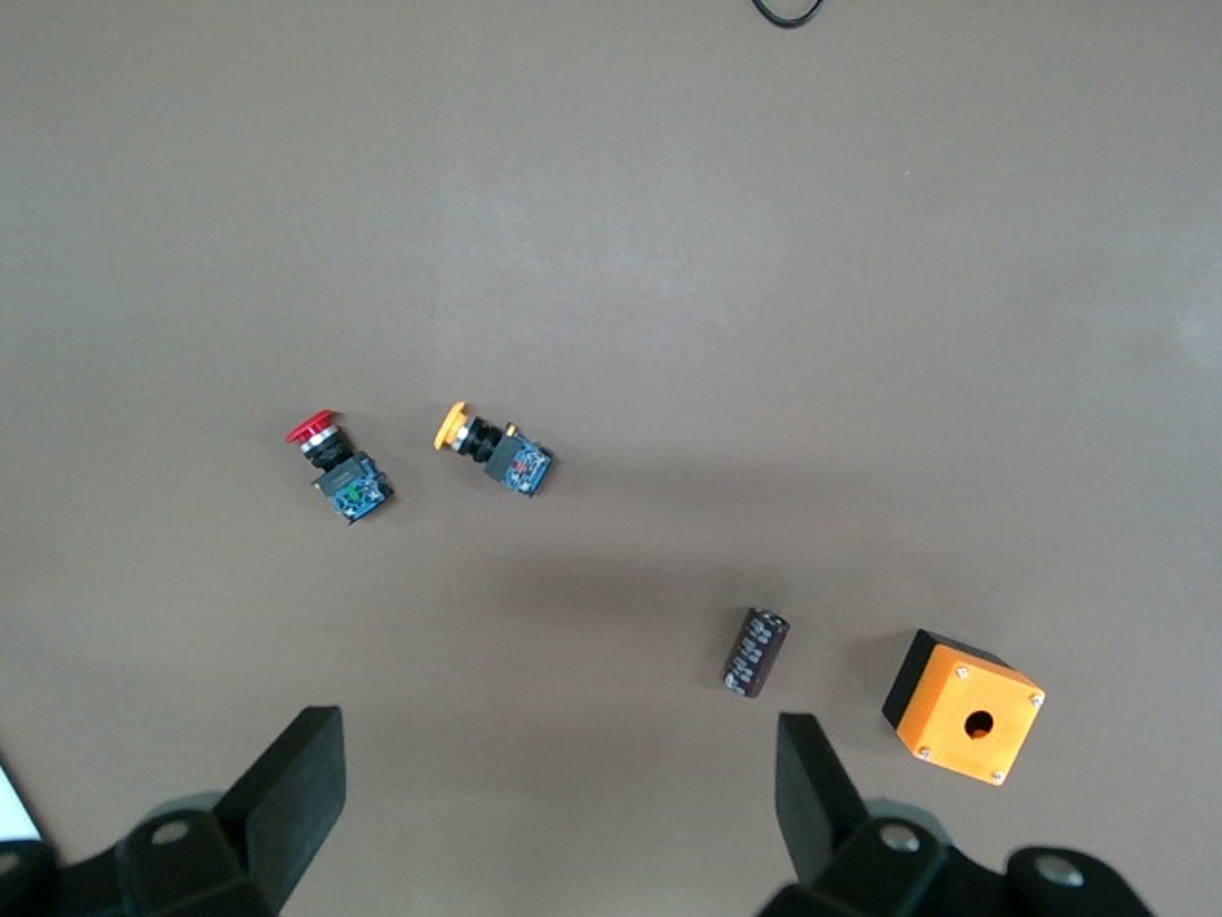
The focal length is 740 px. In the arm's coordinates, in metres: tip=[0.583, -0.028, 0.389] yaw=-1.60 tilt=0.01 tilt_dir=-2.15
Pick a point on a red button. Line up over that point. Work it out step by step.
Red button: pixel (329, 453)
Going straight down, the gripper lands at: (590, 478)
Error right in the picture: about -0.183 m
Error up in the picture: about 0.023 m
Picture right, in the arm's axes = (cos(yaw), sin(yaw)) = (cos(-1.60), sin(-1.60)) = (-0.029, -1.000)
Picture up, in the arm's axes = (-sin(yaw), cos(yaw)) = (1.000, -0.029)
Move = error right * picture right + error up * picture up = -0.183 * (-0.029, -1.000) + 0.023 * (1.000, -0.029) = (0.028, 0.182) m
Target = tip + move = (0.583, -0.028) + (0.028, 0.182) = (0.611, 0.154) m
Distance to move = sqrt(0.028^2 + 0.182^2) = 0.184 m
Already lined up (within 0.02 m)? 0.184 >= 0.02, so no
